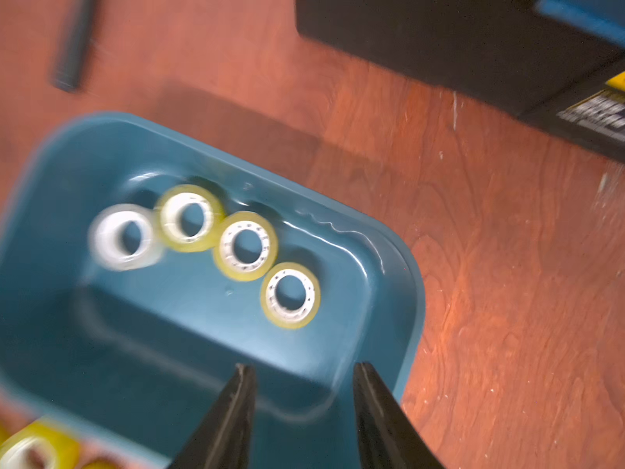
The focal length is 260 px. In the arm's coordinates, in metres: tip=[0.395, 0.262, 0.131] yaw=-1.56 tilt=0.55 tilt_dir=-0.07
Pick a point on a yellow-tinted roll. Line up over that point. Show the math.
Yellow-tinted roll: pixel (184, 196)
Where the gripper would land: (304, 317)
Offset right in the picture ≈ -0.091 m
Offset up in the picture ≈ 0.084 m
Picture right, in the arm's axes = (cos(yaw), sin(yaw)) = (cos(-1.56), sin(-1.56)) = (0.011, -1.000)
Picture up, in the arm's axes = (-sin(yaw), cos(yaw)) = (1.000, 0.011)
Move = offset right · picture right + offset up · picture up = -0.091 · (0.011, -1.000) + 0.084 · (1.000, 0.011) = (0.083, 0.092) m
Target = tip + move = (0.395, 0.262) + (0.083, 0.092) = (0.478, 0.354) m
Distance to move = √(0.083² + 0.092²) = 0.124 m
Lined up already (within 0.02 m)? 0.124 ≥ 0.02, so no
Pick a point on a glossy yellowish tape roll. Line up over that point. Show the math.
Glossy yellowish tape roll: pixel (41, 446)
Where the gripper would land: (304, 317)
Offset right in the picture ≈ -0.201 m
Offset up in the picture ≈ -0.096 m
Picture right, in the arm's axes = (cos(yaw), sin(yaw)) = (cos(-1.56), sin(-1.56)) = (0.011, -1.000)
Picture up, in the arm's axes = (-sin(yaw), cos(yaw)) = (1.000, 0.011)
Move = offset right · picture right + offset up · picture up = -0.201 · (0.011, -1.000) + (-0.096) · (1.000, 0.011) = (-0.098, 0.200) m
Target = tip + move = (0.395, 0.262) + (-0.098, 0.200) = (0.297, 0.462) m
Distance to move = √((-0.098)² + 0.200²) = 0.223 m
Lined up already (within 0.02 m)? 0.223 ≥ 0.02, so no
